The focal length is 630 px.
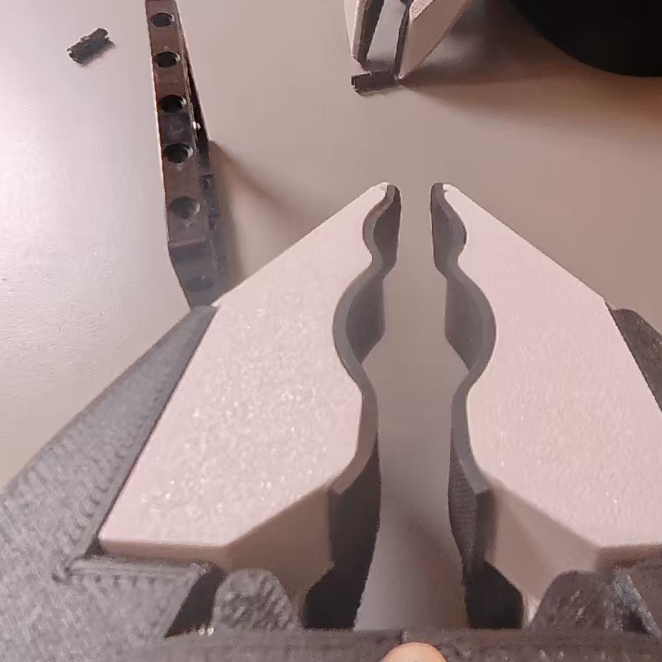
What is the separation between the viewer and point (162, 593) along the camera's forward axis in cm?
6.6

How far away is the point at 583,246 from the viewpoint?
0.198 m

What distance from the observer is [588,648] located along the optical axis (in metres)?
0.054

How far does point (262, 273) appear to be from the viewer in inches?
4.16

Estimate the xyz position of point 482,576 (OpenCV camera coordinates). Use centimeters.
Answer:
(3.8, 5.7, 15.5)

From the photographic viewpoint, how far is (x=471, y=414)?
0.079 metres

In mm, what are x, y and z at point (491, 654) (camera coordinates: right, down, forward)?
(14, 26, 54)

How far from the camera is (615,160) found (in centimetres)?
21.4

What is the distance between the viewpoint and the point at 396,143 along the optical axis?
0.720 ft

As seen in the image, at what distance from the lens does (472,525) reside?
77mm

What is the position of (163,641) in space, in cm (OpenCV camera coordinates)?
(-1.4, 2.7, 6.3)

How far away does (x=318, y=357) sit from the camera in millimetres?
89
